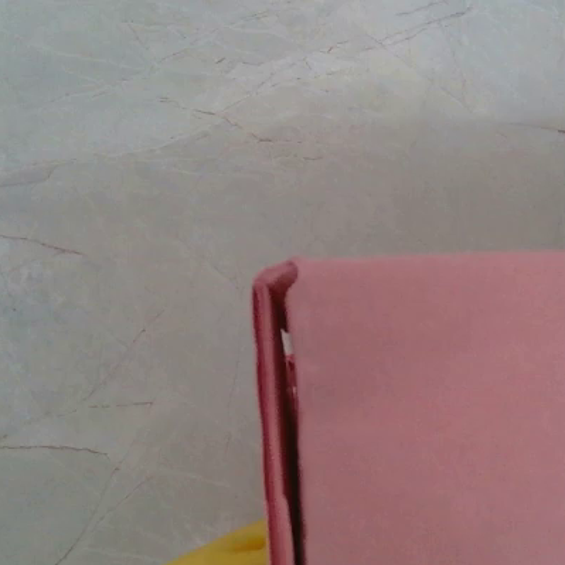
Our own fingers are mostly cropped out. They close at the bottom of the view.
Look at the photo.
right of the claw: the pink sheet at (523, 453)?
Yes
